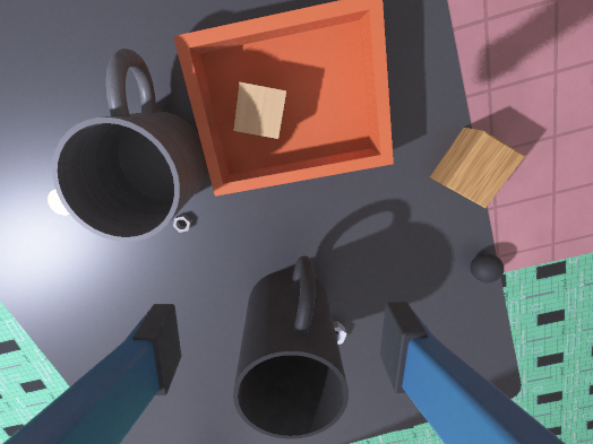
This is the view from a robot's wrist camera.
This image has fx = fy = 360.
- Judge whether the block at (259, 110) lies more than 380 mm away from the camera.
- No
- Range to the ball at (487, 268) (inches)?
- About 11.7 in
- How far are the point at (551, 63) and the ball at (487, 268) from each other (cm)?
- About 15.7 cm
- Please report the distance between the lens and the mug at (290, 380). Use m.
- About 0.286 m
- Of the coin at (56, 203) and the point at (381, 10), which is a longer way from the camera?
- The coin at (56, 203)
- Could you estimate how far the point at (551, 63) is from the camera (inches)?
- About 10.7 in
